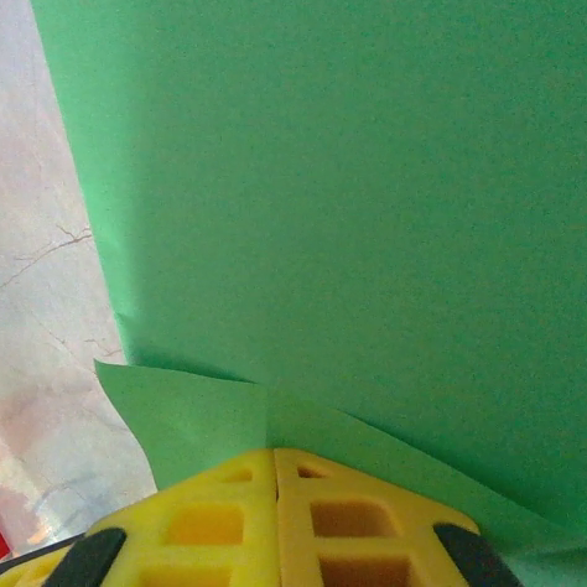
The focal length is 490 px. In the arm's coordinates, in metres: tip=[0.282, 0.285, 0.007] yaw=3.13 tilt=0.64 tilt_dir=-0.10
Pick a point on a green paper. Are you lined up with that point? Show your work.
Green paper: pixel (385, 206)
Going straight down, the gripper lands at: (284, 469)
Error right in the image ≈ 0.018 m
Error up in the image ≈ 0.055 m
Image right, in the arm's axes = (cos(yaw), sin(yaw)) = (cos(3.13), sin(3.13)) = (-1.000, 0.012)
Image up, in the arm's axes = (-sin(yaw), cos(yaw)) = (-0.012, -1.000)
Move = error right × image right + error up × image up = 0.018 × (-1.000, 0.012) + 0.055 × (-0.012, -1.000) = (-0.019, -0.055) m
Goal = tip + move = (0.282, 0.285) + (-0.019, -0.055) = (0.263, 0.230) m
Length of the move = √((-0.019)² + (-0.055)²) = 0.058 m
Lined up (within 0.02 m)? 0.058 ≥ 0.02, so no
